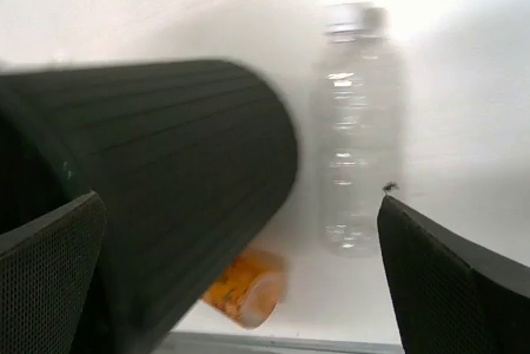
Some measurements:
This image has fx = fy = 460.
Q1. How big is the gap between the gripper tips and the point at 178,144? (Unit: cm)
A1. 13.7

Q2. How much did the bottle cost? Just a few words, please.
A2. Can't tell from a photo.

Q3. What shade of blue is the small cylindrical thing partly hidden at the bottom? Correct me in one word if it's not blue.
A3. Orange

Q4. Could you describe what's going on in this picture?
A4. A large, dark, ribbed, rounded object fills much of the left side, close to the camera and between two black gripper fingers. Behind it, a clear bottle and a small orange cylindrical item lie on a pale surface.

